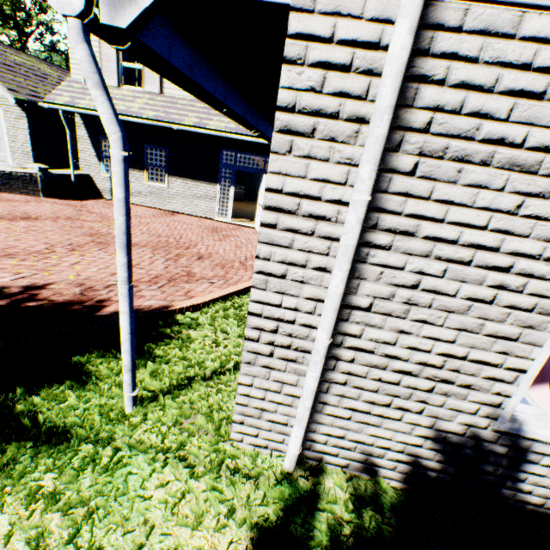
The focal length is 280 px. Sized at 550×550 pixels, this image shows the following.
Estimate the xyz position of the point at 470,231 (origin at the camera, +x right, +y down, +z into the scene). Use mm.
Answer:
(1223, -272, 1721)

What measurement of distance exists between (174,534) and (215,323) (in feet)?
9.20

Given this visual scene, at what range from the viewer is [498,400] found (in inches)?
83.0

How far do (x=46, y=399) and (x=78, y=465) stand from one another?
850 millimetres

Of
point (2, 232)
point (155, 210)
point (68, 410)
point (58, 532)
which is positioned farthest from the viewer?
point (155, 210)

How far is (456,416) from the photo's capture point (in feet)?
7.25

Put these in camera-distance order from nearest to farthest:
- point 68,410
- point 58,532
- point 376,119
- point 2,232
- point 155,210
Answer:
point 376,119
point 58,532
point 68,410
point 2,232
point 155,210

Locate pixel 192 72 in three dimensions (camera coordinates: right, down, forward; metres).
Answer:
(-0.77, -1.90, 2.58)

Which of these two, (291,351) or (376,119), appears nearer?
(376,119)

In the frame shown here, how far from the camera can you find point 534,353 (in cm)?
194

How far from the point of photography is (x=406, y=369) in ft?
6.97

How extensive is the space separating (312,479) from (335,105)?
2976 mm

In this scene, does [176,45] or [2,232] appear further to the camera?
[2,232]

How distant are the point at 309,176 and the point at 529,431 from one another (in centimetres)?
259

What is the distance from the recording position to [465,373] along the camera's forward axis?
81.4 inches

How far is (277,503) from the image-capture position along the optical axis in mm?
2301

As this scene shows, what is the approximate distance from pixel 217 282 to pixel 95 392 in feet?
11.3

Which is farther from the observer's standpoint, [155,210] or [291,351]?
[155,210]

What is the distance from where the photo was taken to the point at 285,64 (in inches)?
61.1

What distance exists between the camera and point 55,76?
14.5 m

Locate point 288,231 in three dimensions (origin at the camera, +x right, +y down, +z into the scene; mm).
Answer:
(91, -297, 1879)

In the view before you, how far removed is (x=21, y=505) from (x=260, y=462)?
6.07 feet

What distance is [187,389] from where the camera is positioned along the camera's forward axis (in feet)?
10.5
